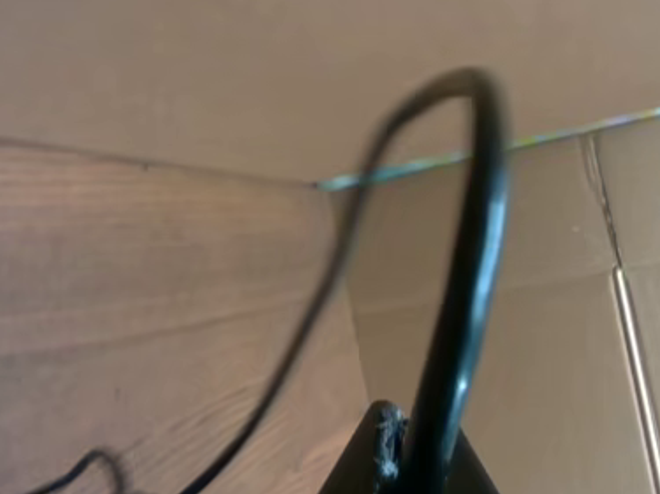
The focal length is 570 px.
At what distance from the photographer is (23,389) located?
450 mm

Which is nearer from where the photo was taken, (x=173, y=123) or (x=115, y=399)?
(x=173, y=123)

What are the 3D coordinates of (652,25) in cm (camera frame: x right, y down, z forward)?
(25.0, -17.3, 40.7)

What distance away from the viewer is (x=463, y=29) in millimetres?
375

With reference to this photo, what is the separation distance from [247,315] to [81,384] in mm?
242

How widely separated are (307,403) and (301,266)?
0.640ft

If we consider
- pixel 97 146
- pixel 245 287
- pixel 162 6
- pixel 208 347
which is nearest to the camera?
pixel 162 6

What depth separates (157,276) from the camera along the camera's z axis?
59.2 centimetres

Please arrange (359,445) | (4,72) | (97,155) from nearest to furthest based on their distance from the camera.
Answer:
(359,445), (4,72), (97,155)

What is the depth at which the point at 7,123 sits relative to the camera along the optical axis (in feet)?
1.397

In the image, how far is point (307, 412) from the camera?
0.796 metres

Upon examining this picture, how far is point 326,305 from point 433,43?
57.1 cm

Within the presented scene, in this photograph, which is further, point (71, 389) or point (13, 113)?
point (71, 389)

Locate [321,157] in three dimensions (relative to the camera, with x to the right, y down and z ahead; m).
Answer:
(-0.009, -0.111, 0.716)

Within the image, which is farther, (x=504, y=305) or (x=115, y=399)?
(x=504, y=305)

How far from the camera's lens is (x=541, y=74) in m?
0.480

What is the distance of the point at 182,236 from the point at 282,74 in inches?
10.84

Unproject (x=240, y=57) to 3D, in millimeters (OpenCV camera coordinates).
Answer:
(-57, -123, 378)

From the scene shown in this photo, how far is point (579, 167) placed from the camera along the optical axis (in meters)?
0.826

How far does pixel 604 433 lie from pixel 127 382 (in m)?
0.679

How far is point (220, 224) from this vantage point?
2.297ft

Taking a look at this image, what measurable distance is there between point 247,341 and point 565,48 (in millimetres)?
477

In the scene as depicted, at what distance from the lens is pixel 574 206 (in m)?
0.831
